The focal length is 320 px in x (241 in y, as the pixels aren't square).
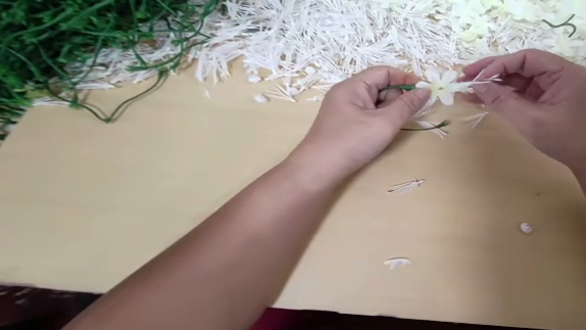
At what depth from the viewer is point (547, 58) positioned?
145 millimetres

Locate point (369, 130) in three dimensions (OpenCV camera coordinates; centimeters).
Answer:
(4.3, -2.6, 19.0)

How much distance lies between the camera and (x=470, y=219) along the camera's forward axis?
8.70 inches

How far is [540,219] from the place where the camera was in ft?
0.67

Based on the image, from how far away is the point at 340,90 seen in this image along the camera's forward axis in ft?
0.67

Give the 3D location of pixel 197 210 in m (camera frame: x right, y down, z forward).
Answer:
(-0.062, 0.042, 0.287)

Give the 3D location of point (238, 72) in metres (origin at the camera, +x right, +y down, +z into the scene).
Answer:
(-0.043, -0.106, 0.308)

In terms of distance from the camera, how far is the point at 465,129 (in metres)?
0.24

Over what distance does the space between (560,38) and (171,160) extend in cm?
34.5

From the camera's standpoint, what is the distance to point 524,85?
0.609 ft

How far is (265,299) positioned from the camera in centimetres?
23.5

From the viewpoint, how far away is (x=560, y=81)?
5.58 inches

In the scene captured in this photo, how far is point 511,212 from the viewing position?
8.36 inches

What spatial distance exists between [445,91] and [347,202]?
0.13m

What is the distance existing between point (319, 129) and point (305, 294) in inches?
5.91
